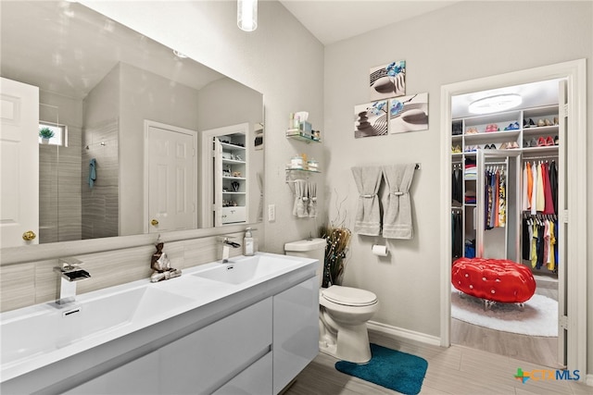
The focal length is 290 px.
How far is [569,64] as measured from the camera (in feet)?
6.55

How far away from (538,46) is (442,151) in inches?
36.9

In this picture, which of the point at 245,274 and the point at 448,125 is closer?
the point at 245,274

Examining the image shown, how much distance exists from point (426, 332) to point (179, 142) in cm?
246

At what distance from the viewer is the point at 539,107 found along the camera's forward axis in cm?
417

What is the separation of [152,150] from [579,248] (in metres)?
2.73

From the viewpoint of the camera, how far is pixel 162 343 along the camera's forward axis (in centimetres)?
92

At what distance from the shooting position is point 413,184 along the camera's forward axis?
2566mm

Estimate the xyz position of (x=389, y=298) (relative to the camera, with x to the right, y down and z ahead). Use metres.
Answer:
(0.85, 0.93, 2.68)

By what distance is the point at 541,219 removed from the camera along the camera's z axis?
4.22 meters

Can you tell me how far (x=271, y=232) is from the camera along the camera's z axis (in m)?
2.25

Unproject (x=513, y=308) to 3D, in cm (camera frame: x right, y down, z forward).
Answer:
(239, 122, 321)

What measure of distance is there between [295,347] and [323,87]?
2.46m

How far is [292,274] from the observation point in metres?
1.56

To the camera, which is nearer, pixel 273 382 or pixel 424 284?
pixel 273 382

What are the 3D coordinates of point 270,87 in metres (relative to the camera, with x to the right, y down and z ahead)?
(-0.20, -0.85, 2.25)

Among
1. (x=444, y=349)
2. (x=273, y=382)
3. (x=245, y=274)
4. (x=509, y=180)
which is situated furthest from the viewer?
(x=509, y=180)

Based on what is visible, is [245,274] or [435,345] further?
[435,345]

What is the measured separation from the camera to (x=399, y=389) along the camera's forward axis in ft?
6.08

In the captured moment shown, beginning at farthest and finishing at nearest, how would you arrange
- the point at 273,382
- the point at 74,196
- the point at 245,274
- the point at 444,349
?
the point at 444,349 → the point at 245,274 → the point at 273,382 → the point at 74,196

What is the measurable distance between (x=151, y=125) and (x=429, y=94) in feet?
7.20

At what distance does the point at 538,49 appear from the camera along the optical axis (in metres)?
2.10

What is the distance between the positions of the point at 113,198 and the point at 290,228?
4.67 ft
